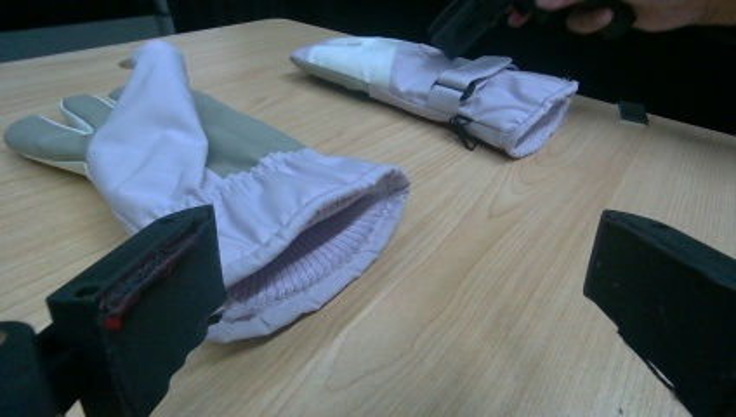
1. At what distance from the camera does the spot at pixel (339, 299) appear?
About 16.0 centimeters.
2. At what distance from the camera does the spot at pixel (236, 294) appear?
About 14.2 centimeters.
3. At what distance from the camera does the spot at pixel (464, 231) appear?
About 19.9 centimeters.
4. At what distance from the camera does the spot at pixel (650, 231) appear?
About 7.5 centimeters.
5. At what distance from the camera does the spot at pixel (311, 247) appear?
About 16.5 centimeters.
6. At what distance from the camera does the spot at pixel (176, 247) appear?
About 7.3 centimeters.
